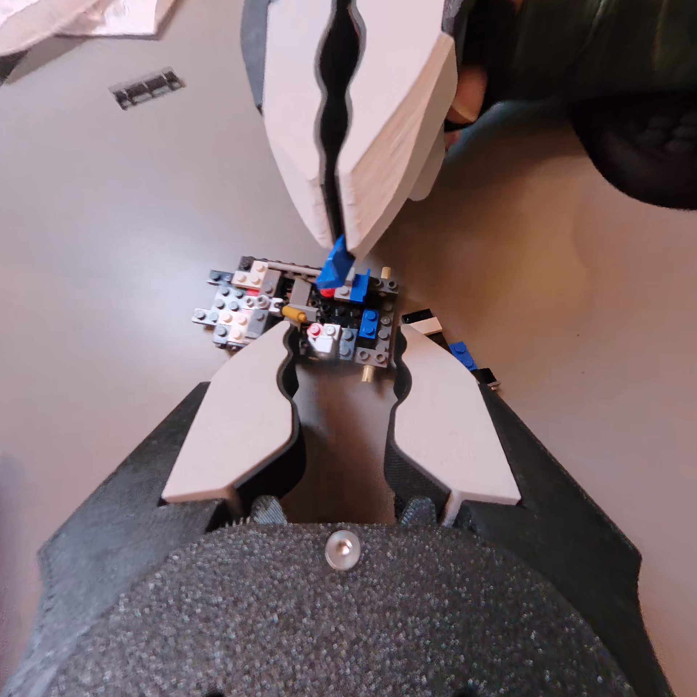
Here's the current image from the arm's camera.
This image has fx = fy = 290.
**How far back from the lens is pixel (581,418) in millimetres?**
143

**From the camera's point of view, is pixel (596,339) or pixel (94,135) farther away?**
pixel (94,135)

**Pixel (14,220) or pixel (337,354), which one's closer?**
pixel (337,354)

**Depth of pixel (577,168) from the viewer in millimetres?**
195

